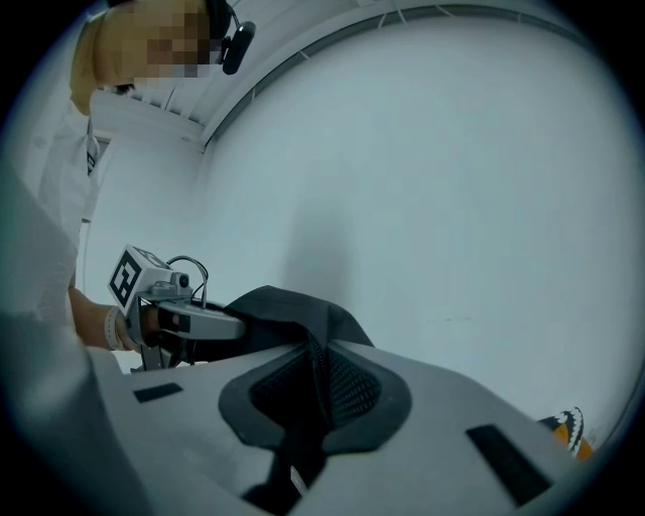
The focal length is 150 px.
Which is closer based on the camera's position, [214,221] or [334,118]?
[334,118]

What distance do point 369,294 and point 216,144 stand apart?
6.068ft

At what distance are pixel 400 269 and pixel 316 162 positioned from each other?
1.479 ft

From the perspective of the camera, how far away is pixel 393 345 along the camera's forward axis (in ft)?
1.081

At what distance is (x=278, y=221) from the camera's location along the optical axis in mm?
563

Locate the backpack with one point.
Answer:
[286, 308]

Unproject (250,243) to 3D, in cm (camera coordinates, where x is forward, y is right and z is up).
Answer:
(64.5, -32.6, 7.2)

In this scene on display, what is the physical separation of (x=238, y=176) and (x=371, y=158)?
0.763 metres

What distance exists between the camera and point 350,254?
40.9 centimetres

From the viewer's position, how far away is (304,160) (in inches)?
20.56

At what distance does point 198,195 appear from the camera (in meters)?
1.051

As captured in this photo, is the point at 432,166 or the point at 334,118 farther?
the point at 334,118

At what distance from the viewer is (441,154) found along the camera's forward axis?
29.0 centimetres

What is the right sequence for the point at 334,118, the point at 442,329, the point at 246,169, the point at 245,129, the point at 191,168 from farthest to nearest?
the point at 191,168, the point at 245,129, the point at 246,169, the point at 334,118, the point at 442,329

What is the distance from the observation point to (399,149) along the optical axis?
13.77 inches

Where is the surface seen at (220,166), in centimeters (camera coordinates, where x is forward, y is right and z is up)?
(93.1, -78.7, 71.1)

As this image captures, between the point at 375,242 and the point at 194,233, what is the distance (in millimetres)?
1374

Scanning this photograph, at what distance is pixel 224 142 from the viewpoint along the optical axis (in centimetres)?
99.8
